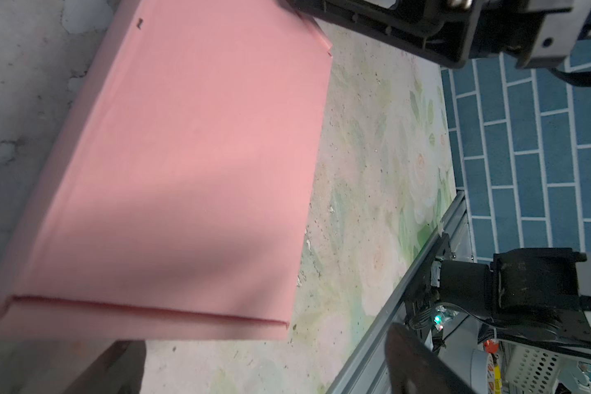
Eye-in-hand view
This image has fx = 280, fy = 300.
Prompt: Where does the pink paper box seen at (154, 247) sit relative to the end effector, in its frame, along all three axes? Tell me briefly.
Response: 3.3 cm left, 3.0 cm up and 0.8 cm forward.

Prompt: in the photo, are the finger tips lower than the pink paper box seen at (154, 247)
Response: Yes.

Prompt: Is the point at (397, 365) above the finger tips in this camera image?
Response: No.

